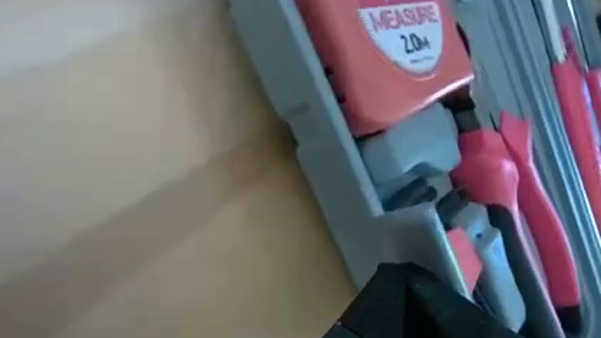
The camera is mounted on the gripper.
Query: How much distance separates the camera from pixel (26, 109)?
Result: 8.9 cm
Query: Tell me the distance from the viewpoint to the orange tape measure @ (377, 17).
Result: 11.6 cm
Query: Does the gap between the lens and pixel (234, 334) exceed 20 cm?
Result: no
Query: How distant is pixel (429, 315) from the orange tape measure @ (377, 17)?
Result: 7.5 cm
